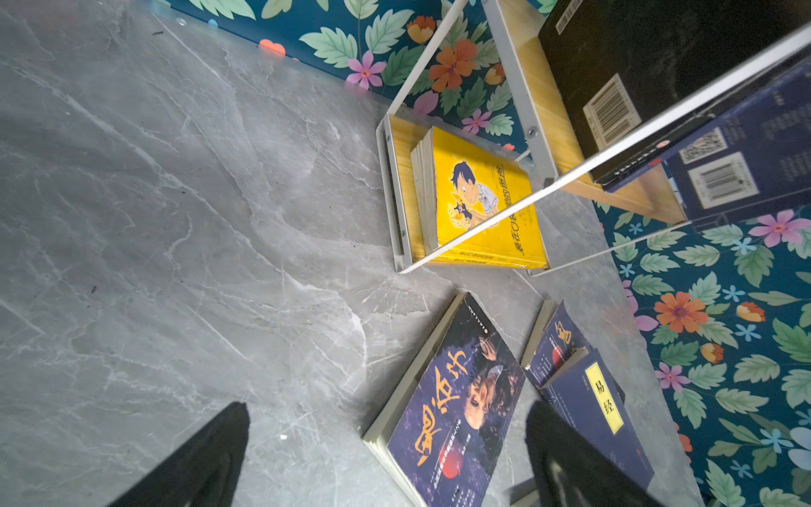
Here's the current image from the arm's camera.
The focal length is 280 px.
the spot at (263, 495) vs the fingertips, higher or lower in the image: lower
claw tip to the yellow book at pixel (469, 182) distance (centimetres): 32.9
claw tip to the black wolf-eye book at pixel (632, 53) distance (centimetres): 25.1
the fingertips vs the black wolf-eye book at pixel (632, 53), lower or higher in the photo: lower
